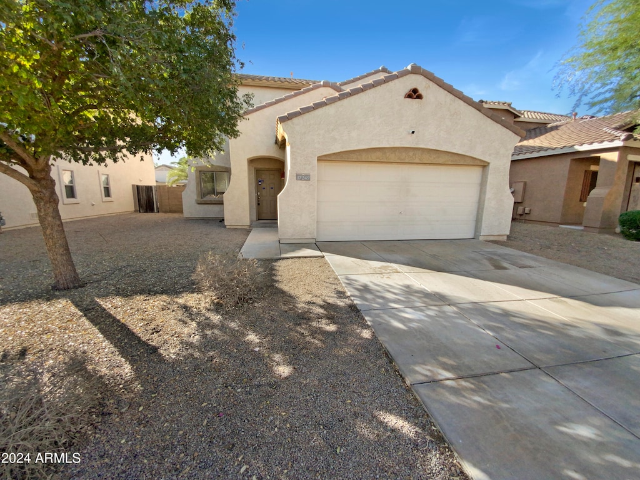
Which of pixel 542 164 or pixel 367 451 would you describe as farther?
pixel 542 164

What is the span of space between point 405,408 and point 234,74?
20.3 feet

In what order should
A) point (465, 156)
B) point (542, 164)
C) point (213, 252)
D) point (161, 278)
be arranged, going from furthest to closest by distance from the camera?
point (542, 164) > point (465, 156) > point (213, 252) > point (161, 278)

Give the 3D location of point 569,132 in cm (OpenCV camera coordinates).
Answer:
(1192, -512, 1284)

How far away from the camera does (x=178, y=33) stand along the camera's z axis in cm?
362

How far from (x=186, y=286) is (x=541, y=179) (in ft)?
50.2

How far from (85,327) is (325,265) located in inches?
166

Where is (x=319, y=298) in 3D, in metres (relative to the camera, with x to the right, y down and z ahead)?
(-0.02, 0.98, 4.51)

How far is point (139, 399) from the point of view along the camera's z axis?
7.82 feet

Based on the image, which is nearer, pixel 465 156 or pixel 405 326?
pixel 405 326

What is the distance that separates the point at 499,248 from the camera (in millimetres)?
8281

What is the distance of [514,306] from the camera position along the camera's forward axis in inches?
171

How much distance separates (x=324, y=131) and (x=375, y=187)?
7.63 feet

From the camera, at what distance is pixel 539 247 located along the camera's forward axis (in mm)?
8570

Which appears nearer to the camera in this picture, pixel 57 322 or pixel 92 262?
pixel 57 322

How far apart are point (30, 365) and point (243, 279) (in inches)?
96.3

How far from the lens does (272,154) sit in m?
11.4

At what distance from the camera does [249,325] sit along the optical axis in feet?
12.0

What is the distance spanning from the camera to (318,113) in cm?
743

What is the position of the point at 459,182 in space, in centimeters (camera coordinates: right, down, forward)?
(462, -189, 890)

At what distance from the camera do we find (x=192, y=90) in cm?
364

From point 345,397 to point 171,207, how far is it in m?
19.4

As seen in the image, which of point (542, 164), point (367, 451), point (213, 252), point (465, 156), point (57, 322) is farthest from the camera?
point (542, 164)
